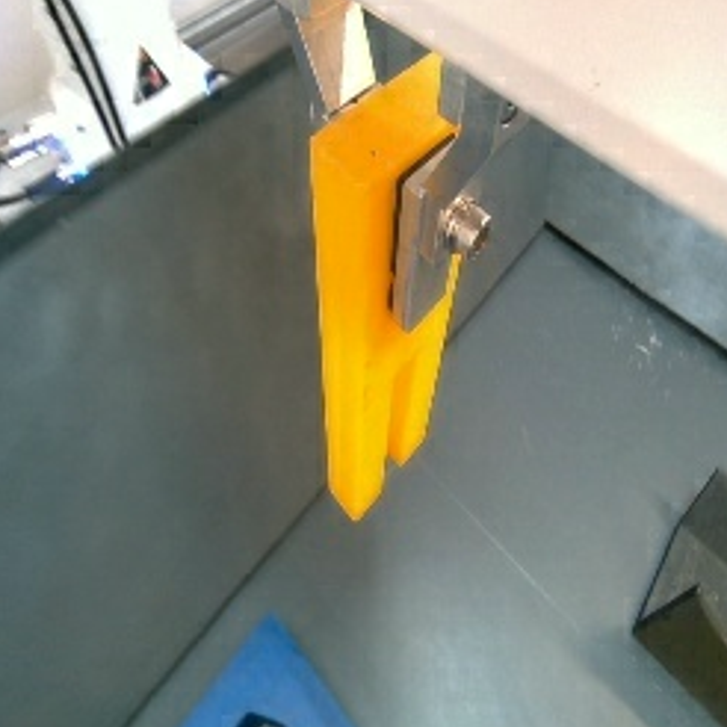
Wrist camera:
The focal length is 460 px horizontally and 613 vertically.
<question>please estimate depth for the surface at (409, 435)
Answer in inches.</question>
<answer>approximately 9.4 in</answer>
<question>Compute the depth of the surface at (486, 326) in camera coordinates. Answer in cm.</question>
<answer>approximately 43.7 cm</answer>
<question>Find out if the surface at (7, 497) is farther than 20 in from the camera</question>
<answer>nope</answer>
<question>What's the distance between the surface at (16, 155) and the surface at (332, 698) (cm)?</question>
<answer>approximately 50.0 cm</answer>
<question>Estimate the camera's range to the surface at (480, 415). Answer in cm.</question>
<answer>approximately 39.4 cm</answer>
